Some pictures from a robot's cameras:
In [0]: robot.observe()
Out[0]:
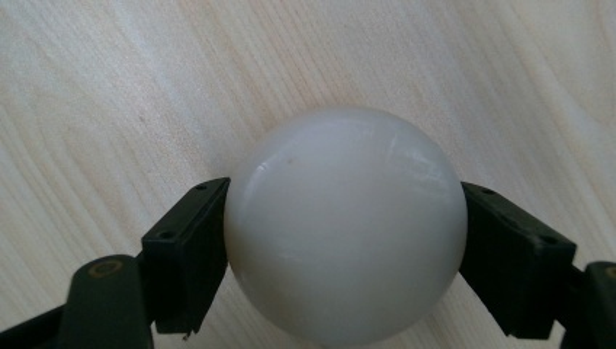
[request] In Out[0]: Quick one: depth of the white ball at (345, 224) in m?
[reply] approximately 0.073 meters
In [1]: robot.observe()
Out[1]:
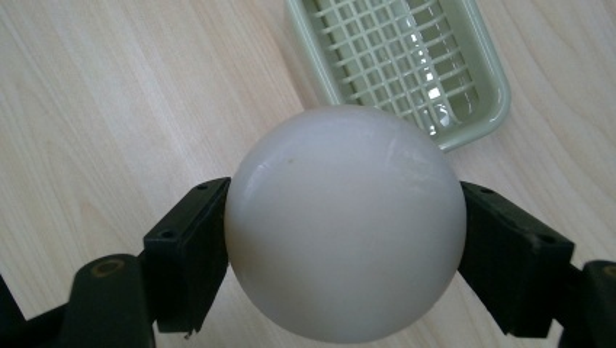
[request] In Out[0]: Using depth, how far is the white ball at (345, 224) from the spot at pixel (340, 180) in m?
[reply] approximately 0.010 meters
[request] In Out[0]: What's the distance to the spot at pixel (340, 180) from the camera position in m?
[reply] approximately 0.072 meters
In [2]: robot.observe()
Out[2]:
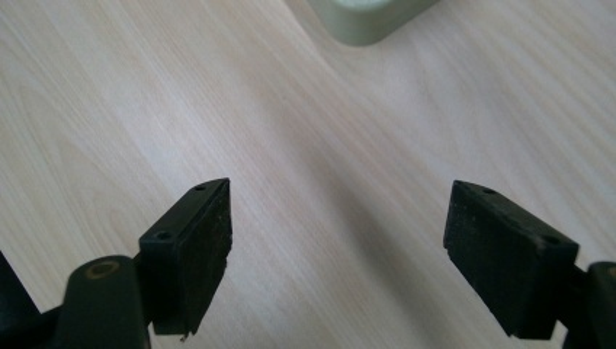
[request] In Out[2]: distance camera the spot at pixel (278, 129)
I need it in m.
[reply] approximately 0.167 meters
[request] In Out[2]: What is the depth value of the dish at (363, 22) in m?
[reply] approximately 0.141 meters
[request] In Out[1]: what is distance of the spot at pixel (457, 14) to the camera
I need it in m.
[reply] approximately 0.162 meters
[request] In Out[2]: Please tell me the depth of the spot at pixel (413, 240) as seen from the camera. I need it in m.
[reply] approximately 0.159 meters
